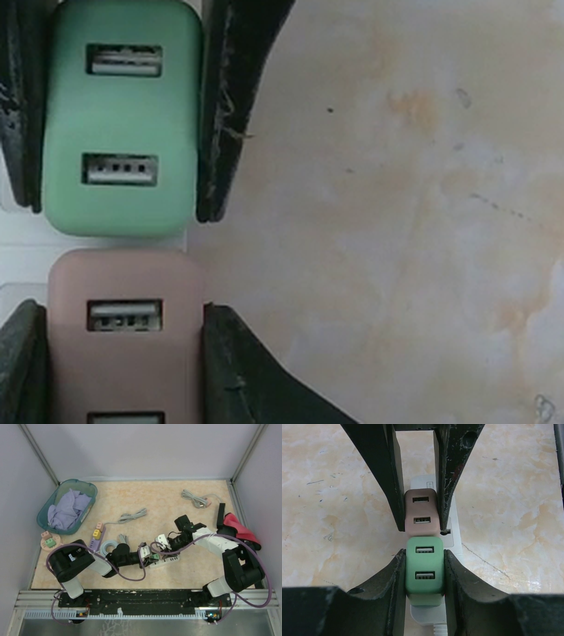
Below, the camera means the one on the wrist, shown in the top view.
In the comparison between the surface at (329, 417) and the surface at (183, 167), the closer to the camera is the surface at (329, 417).
The vector from the pink plug at (128, 382) to the surface at (430, 232) has a length of 4.6 inches.
Of the pink plug at (128, 382) and the surface at (290, 245), nearest the camera position is the pink plug at (128, 382).
Of the two, the surface at (414, 262) and the surface at (165, 386), the one nearest the camera is the surface at (165, 386).
The scene depth at the surface at (430, 232) is 8.7 inches.
